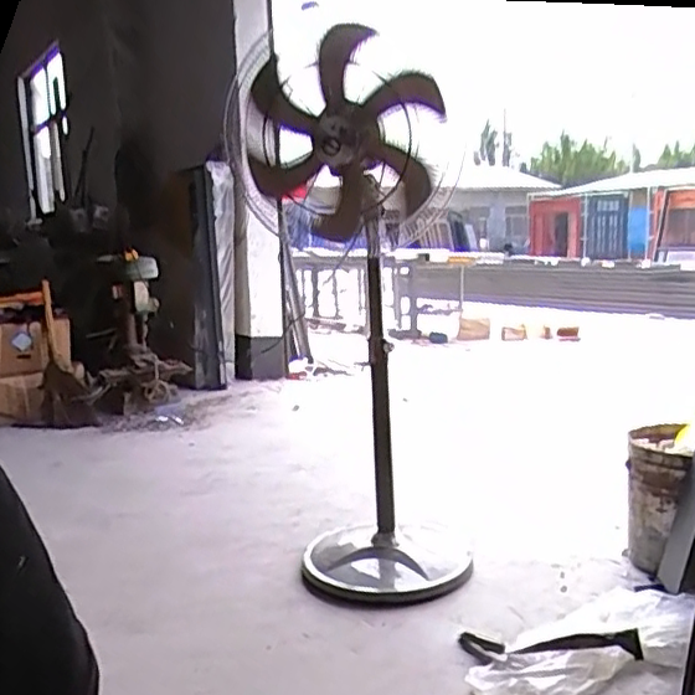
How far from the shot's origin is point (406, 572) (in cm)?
178.5

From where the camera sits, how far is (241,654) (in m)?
1.572

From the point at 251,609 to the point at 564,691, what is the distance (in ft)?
2.503

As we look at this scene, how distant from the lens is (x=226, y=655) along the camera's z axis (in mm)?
1560

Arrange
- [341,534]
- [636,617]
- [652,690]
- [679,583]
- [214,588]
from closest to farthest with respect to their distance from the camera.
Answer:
[652,690]
[636,617]
[679,583]
[214,588]
[341,534]

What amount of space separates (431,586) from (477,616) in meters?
0.128

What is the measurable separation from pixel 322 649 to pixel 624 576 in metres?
0.810

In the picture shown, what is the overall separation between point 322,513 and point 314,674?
0.878 m

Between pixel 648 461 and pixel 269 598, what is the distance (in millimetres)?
989

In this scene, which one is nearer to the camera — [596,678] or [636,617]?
[596,678]

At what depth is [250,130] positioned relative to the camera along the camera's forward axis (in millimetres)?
1673

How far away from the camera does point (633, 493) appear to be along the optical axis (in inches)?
72.12

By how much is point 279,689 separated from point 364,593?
0.358 meters

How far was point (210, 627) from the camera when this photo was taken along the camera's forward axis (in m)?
1.718

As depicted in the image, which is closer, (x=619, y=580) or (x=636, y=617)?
(x=636, y=617)

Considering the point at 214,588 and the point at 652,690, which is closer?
the point at 652,690

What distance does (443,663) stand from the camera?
1.451 metres

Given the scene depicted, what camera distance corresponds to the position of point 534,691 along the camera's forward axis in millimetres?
1326

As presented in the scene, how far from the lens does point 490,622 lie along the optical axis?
1.681 m

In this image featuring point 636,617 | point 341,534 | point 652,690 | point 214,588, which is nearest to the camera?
point 652,690

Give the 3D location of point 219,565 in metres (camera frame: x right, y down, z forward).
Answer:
(-0.361, 0.613, 2.045)

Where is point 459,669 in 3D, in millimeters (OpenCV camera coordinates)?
(218, 626, 1414)

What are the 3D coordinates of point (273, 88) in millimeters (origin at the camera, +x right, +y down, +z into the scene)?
(-174, -609, 1711)
